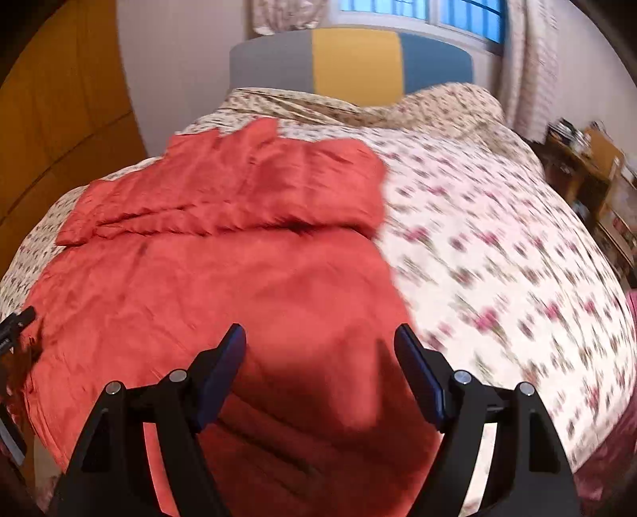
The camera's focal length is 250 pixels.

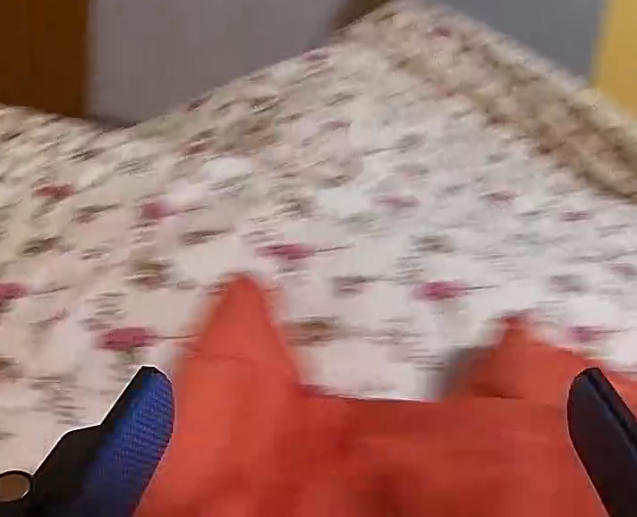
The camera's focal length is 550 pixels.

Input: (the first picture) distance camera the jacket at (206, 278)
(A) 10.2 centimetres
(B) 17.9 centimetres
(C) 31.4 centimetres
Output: B
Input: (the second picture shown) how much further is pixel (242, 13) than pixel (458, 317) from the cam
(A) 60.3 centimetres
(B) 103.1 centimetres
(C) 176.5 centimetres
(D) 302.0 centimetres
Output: B
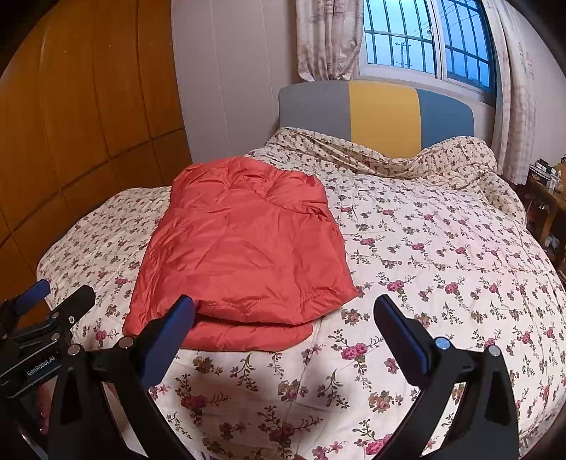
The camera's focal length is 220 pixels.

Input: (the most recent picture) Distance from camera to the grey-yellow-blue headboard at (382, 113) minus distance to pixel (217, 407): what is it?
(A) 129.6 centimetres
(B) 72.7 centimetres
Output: B
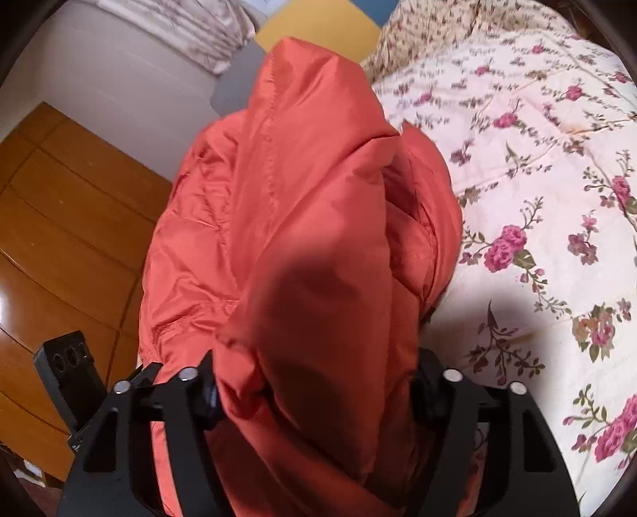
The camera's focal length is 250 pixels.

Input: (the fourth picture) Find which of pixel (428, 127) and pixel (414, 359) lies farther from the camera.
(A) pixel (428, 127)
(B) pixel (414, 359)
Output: A
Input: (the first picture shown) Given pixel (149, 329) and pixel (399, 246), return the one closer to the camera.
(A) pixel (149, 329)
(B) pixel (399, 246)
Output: A
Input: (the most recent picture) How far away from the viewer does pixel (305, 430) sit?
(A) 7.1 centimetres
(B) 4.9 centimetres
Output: A
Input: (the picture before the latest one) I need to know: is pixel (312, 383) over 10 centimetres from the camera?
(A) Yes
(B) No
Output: A
